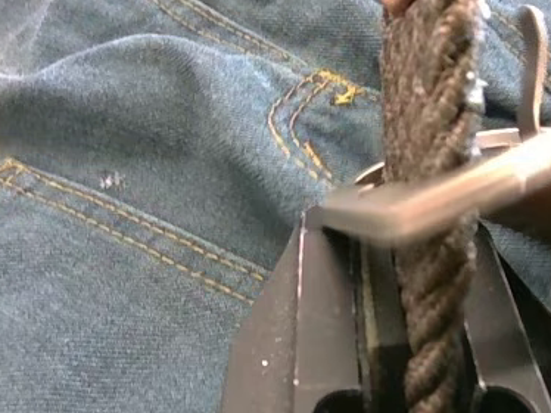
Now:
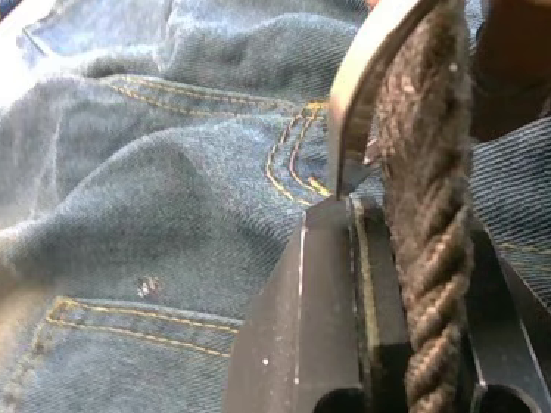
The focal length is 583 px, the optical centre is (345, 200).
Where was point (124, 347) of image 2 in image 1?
[72, 228]
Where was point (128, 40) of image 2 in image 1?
out of view
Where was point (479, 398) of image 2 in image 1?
on the gripper
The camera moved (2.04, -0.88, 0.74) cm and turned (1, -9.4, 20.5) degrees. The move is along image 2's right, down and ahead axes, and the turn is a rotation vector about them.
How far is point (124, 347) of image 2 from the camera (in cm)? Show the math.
In image 1: (72, 228)
Lens distortion: small
Corrected for the turn = (72, 228) rotated by (-1, 9.4, -20.5) degrees = (206, 309)
Parallax in x = 206 - 124 = 82 px
Pixels from centre = 206 - 345 = -139 px
Depth = (focal length × move right - pixels from centre × move ahead) / parallax = (583 × 2.04 - (-139) × 0.74) / 82 = (1189.32 - (-102.86)) / 82 = 1292.18 / 82 = 15.8 cm
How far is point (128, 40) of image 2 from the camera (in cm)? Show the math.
In image 1: out of view, so can't triangulate
Depth by eye ≈ 29.2 cm
